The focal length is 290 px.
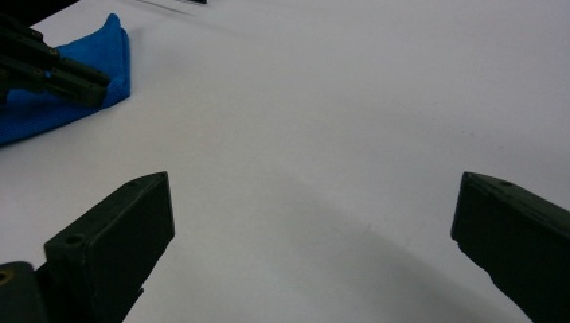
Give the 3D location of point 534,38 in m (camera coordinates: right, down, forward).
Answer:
(0.168, -0.083, 0.194)

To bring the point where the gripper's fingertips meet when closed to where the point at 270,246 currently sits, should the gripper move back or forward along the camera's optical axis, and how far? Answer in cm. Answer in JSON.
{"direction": "forward", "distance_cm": 3.5}

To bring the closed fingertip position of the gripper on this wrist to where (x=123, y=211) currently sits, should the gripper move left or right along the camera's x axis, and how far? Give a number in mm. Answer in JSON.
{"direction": "left", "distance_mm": 46}

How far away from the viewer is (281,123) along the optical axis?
201 mm

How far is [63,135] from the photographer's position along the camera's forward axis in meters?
0.253

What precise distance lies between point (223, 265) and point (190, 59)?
0.213 m

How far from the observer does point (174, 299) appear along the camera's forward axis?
142 mm

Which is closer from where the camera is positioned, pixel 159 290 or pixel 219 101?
pixel 159 290

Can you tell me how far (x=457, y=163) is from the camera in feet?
0.499

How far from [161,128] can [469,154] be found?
8.18 inches

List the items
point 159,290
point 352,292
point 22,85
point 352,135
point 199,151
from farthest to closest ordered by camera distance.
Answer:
point 22,85
point 199,151
point 352,135
point 159,290
point 352,292

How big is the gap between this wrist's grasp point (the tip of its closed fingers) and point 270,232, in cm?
5.2

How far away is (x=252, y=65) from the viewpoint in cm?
25.2

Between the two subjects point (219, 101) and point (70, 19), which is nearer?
point (219, 101)

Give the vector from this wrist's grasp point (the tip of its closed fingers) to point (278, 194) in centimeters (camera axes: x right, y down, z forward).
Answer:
(-1.2, 1.0, 5.3)

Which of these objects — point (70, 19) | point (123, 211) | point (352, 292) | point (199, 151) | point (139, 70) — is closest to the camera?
point (123, 211)

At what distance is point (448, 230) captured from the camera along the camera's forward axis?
0.133 metres

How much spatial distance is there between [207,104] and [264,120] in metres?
0.056

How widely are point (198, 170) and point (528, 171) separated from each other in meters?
0.183

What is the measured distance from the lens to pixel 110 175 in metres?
0.207

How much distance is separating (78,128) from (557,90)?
348 mm

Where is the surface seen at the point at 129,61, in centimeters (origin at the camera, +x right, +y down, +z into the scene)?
(-16.1, -10.6, 30.4)

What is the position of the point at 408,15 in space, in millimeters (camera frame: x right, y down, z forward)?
(105, -124, 244)

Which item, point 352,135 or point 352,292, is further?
point 352,135

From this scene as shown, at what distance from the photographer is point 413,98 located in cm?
18.6

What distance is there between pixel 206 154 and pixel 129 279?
13.5 cm

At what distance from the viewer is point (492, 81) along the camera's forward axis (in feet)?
0.592
